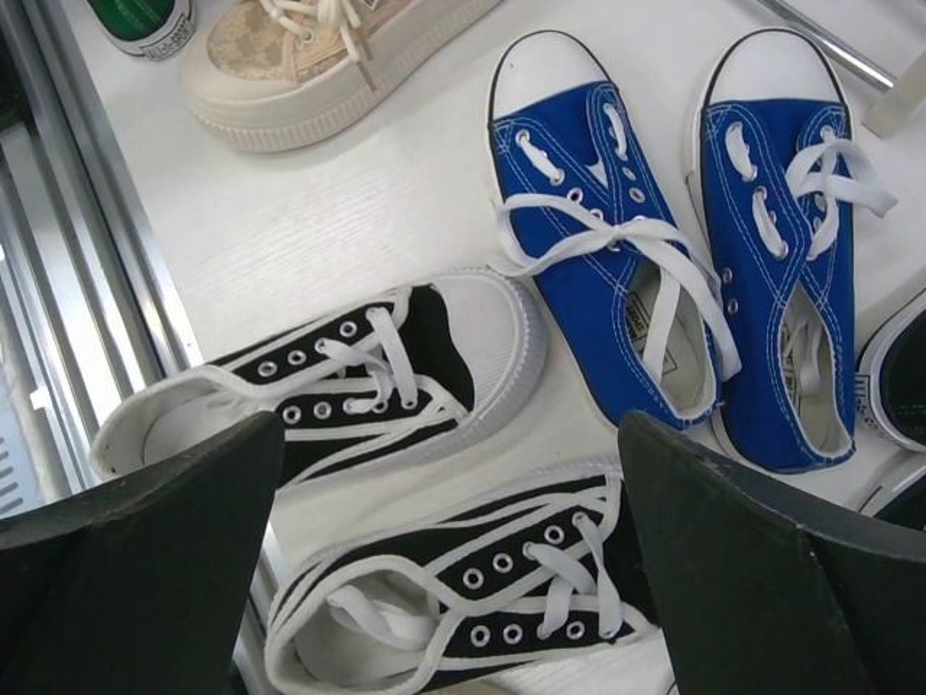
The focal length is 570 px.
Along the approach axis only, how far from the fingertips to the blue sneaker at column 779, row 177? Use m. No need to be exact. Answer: About 0.16m.
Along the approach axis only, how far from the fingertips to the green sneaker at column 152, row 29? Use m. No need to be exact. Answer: About 0.34m.
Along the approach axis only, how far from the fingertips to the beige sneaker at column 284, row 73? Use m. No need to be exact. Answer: About 0.27m.
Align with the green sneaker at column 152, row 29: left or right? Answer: I'm going with left.
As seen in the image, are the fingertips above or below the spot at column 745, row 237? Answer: In the image, the fingertips are below the spot at column 745, row 237.
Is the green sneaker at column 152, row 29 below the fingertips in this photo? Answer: No.
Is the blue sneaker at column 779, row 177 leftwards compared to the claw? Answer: No.
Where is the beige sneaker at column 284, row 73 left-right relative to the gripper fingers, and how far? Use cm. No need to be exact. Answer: My estimate is 10cm to the left.
